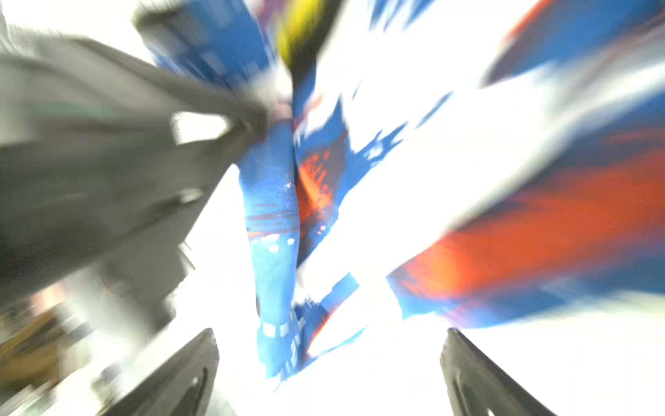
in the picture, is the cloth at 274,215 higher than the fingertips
Yes.
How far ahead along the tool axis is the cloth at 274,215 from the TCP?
Around 6.5 cm forward.
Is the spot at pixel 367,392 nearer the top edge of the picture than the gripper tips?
No.
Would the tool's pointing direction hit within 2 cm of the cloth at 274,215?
no
